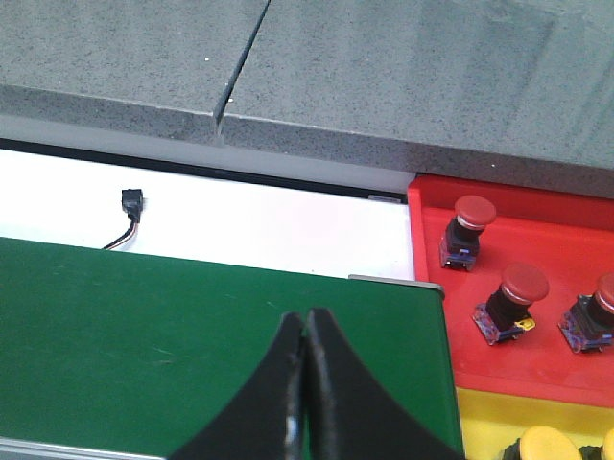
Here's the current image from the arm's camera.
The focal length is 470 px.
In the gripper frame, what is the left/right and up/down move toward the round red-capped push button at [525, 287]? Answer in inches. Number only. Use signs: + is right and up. (+6.8, -4.5)
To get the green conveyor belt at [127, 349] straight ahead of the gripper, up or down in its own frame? down
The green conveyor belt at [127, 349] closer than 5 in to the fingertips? No
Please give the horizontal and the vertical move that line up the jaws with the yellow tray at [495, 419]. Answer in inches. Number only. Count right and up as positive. (+5.8, -8.3)
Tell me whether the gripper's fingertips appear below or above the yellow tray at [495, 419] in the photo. Above
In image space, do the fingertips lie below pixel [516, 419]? No
